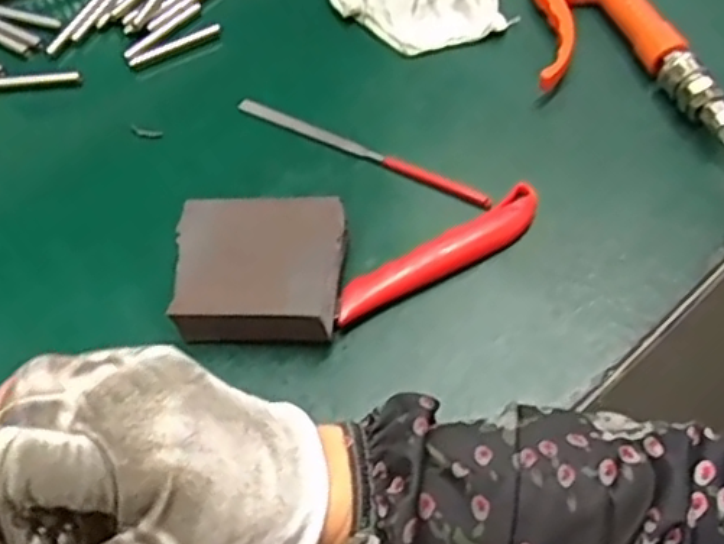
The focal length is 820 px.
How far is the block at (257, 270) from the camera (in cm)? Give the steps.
Edge pixels: (175, 270), (342, 270)
True size ~ 8.1 cm
Size in pixels = 342 - 175 = 167 px
Distance = focal length * true size / size in pixels = 820 * 8.1 / 167 = 39.8 cm
